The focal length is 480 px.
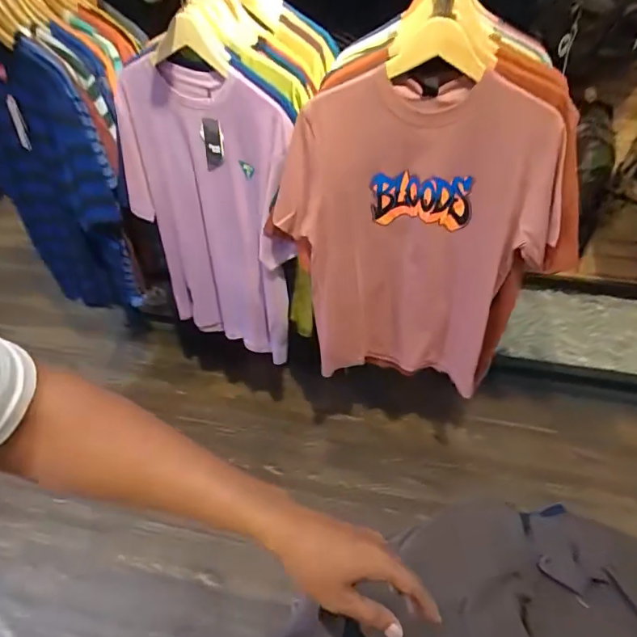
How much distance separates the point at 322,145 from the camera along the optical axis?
86.1 centimetres

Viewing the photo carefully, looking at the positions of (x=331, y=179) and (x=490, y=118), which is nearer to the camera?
(x=490, y=118)

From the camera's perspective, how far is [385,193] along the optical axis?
90.3 centimetres

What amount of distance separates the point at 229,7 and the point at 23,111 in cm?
57.4

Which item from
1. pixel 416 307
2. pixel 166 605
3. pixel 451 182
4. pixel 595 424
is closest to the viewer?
pixel 451 182

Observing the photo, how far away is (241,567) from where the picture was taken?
1.277 metres

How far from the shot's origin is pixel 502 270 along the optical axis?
959 mm

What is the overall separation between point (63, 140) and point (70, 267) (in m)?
0.423

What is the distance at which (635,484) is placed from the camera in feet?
4.463

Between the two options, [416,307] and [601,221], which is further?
[601,221]

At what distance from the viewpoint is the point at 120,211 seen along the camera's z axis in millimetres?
1232

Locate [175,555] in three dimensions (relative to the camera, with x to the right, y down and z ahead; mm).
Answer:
(-401, 663, 1332)

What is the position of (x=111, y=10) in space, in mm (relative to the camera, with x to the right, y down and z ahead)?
(-535, -797, 1234)

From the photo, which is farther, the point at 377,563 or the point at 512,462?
the point at 512,462

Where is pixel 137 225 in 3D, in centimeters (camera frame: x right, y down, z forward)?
(-48.5, -24.7, 127.2)

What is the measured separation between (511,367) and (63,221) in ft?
4.797

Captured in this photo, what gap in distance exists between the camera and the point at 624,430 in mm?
1497

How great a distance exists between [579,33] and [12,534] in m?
1.968

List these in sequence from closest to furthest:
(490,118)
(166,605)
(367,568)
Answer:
(367,568) < (490,118) < (166,605)

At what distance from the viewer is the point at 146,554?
52.73 inches

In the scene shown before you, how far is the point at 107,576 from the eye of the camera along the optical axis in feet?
4.287

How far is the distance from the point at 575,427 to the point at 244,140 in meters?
1.321

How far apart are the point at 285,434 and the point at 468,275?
0.883 metres
